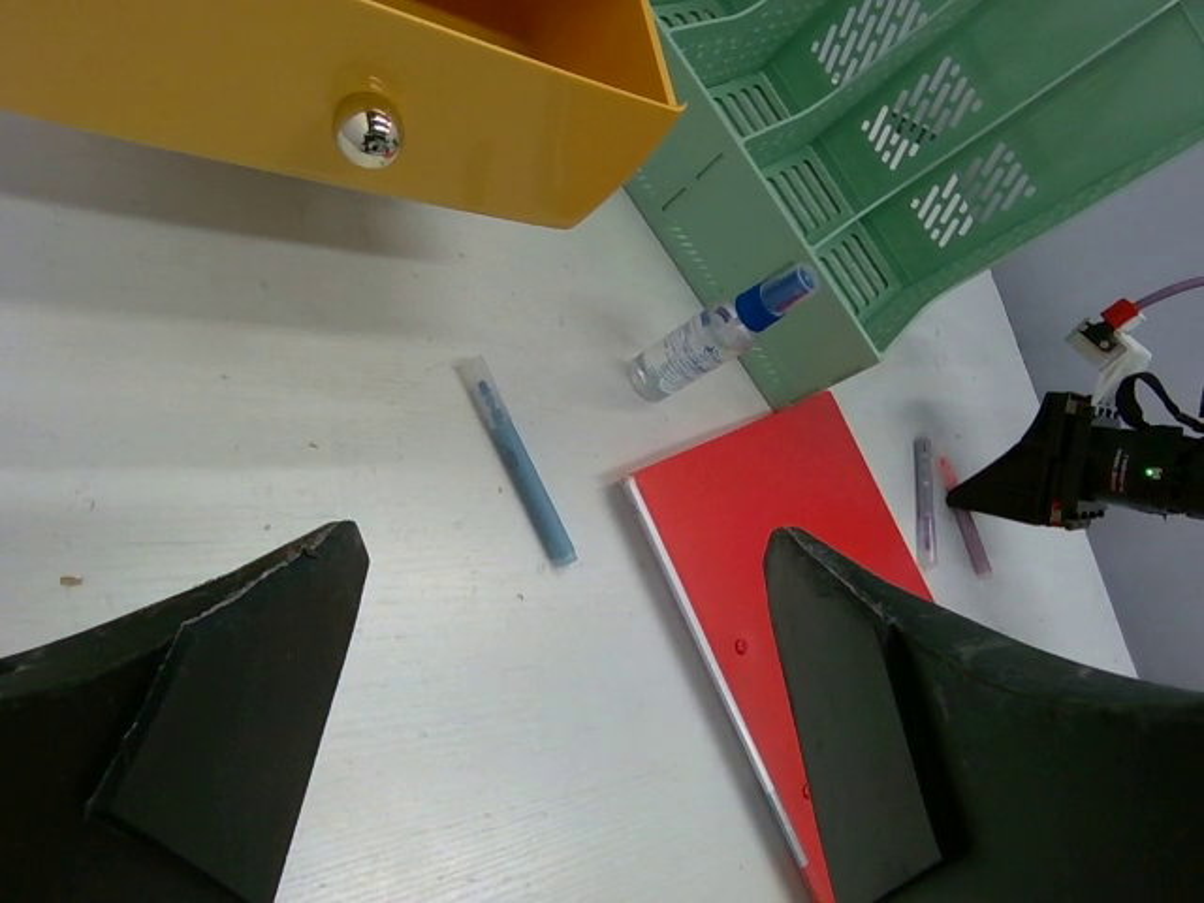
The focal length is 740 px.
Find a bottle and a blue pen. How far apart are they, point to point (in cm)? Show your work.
Bottle: at (721, 333), depth ≈ 39.9 cm
Blue pen: at (486, 399), depth ≈ 38.8 cm
Offset in the image plane ≈ 13.0 cm
Depth offset = 39.9 − 38.8 = 1.1 cm
Distance = √(offset in the image plane² + depth offset²) = √(13.0² + 1.1²) = 13.0 cm
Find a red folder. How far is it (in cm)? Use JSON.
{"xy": [792, 469], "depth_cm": 50.3}
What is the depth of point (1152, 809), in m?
0.052
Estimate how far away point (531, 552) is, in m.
0.379
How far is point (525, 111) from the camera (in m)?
0.255
